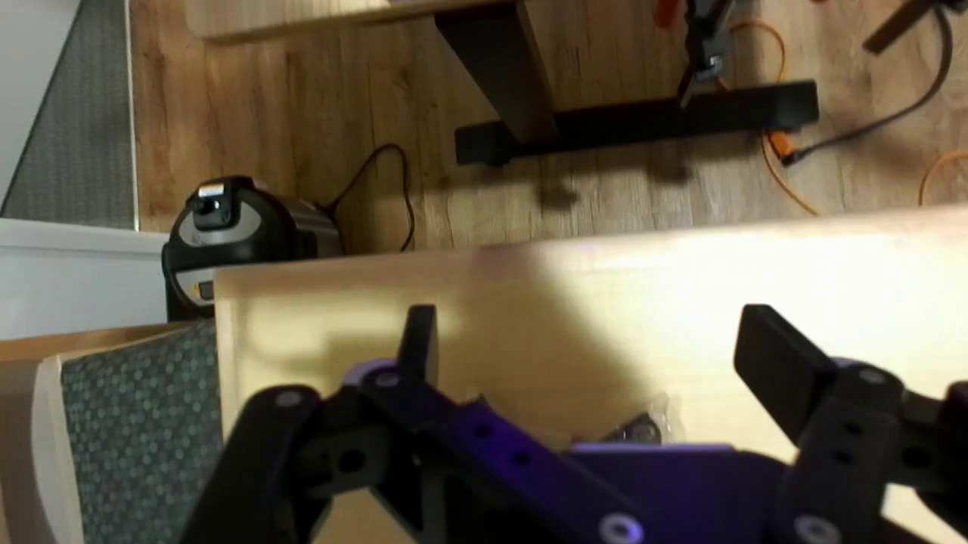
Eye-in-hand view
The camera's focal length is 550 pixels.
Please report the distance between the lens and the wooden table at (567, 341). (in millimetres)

383 mm

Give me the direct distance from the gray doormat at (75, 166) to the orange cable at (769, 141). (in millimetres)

1660 mm

